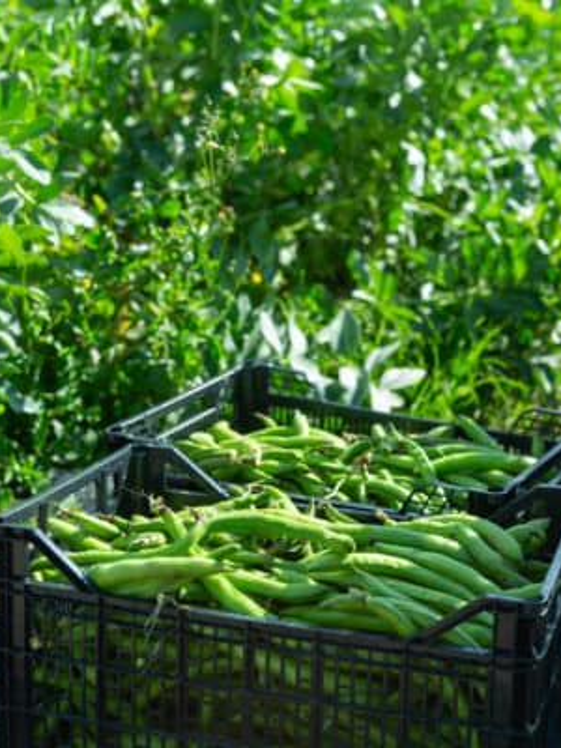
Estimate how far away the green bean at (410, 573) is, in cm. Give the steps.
Edge pixels: (344, 561), (475, 594)
Actual size ≈ 26.3 cm
Size in pixels = √((475 − 344)² + (594 − 561)²) = 135 px
Focal length ≈ 1540 px
Depth = focal length × actual size ÷ size in pixels = 1540 × 26.3 ÷ 135 = 300.0 cm
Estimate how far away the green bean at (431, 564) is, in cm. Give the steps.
Edge pixels: (380, 542), (496, 593)
Actual size ≈ 25.0 cm
Size in pixels = √((496 − 380)² + (593 − 542)²) = 127 px
Depth = focal length × actual size ÷ size in pixels = 1540 × 25.0 ÷ 127 = 303.1 cm
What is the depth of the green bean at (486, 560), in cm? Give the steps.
Edge pixels: (459, 525), (522, 584)
Actual size ≈ 17.3 cm
Size in pixels = √((522 − 459)² + (584 − 525)²) = 86 px
Depth = focal length × actual size ÷ size in pixels = 1540 × 17.3 ÷ 86 = 309.8 cm
